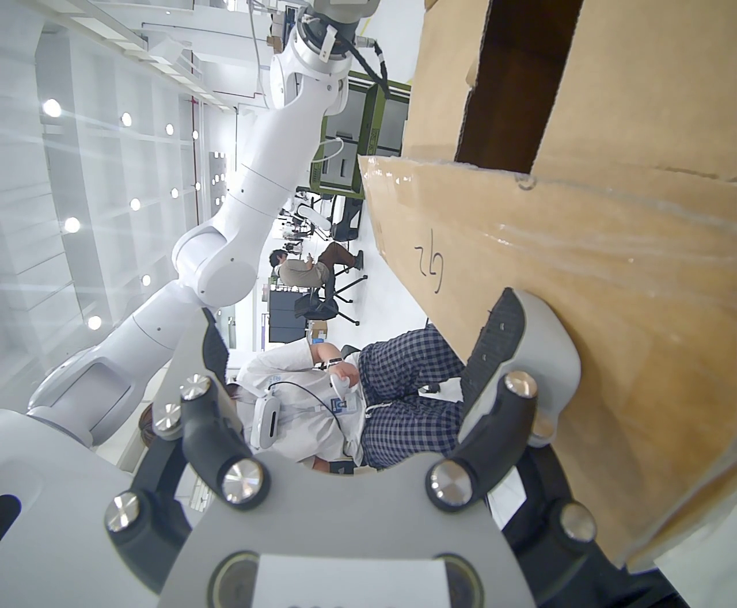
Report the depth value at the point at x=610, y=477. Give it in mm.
About 79 mm from the camera.

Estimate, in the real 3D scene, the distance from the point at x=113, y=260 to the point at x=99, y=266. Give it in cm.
About 24.6 cm apart.

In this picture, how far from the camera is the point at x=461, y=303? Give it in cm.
The point at x=461, y=303 sits about 15.3 cm away.

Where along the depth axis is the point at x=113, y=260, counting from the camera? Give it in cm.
Maybe 434.2 cm.

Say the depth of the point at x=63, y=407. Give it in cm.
Depth: 33.7 cm.

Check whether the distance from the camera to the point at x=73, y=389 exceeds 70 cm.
No.

